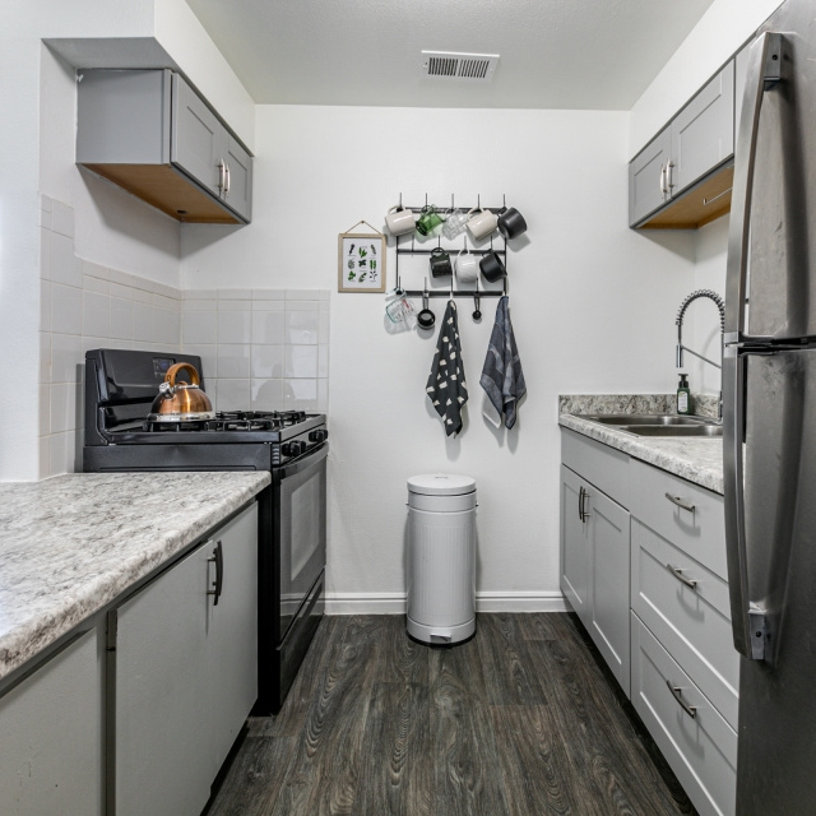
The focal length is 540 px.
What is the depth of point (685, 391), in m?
2.506
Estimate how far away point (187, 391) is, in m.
1.875
